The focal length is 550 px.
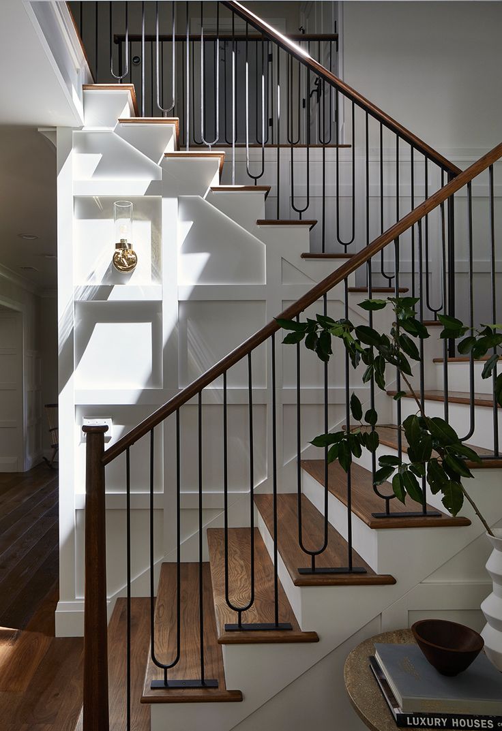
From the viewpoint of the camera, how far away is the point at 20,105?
268 cm

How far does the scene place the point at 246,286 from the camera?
3.10m

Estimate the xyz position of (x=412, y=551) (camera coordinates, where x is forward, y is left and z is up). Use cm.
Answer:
(198, -59, -67)

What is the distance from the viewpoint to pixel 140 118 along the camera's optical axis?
303cm

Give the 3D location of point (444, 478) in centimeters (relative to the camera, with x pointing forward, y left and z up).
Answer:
(166, -59, -34)

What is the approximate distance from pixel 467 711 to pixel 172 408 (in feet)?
4.23

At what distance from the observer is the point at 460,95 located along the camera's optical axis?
4.16 metres

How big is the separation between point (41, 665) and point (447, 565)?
81.9 inches

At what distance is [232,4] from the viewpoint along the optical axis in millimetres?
3146

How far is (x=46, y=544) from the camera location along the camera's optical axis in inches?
180

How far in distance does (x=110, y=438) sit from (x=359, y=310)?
1.60 metres

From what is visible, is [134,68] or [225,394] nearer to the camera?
[225,394]

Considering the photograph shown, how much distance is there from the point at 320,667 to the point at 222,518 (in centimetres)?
123

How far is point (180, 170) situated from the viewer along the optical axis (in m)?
3.08

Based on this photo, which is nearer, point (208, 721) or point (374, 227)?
point (208, 721)

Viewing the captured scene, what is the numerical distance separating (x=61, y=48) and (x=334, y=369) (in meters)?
2.11

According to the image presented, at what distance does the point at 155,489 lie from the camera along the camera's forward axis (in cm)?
312

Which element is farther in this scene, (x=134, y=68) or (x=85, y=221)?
(x=134, y=68)

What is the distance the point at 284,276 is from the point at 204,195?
0.64 meters

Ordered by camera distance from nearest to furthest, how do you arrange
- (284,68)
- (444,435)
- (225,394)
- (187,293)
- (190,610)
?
(444,435) → (225,394) → (190,610) → (187,293) → (284,68)

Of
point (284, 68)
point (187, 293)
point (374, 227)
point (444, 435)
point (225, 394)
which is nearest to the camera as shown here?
point (444, 435)

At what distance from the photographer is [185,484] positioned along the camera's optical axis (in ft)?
10.2

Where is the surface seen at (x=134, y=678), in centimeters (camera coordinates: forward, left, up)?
(229, 49, -131)
